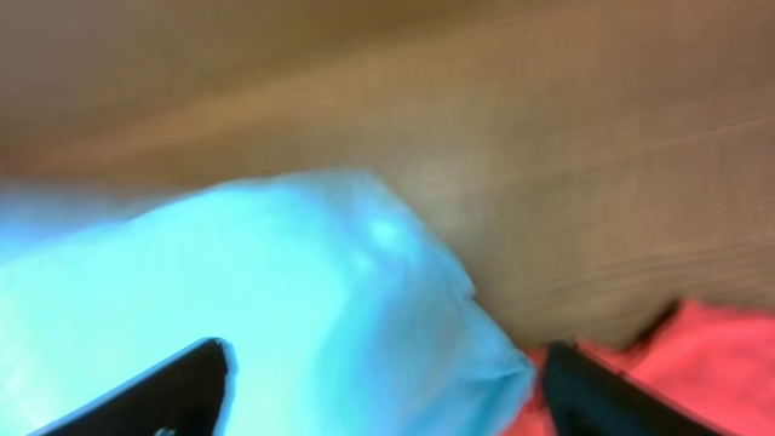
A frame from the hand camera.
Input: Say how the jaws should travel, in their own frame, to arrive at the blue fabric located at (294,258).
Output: left: 7.5 centimetres, down: 9.6 centimetres, forward: 21.0 centimetres
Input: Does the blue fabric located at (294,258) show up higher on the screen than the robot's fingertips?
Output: yes
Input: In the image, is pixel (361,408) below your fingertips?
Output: yes
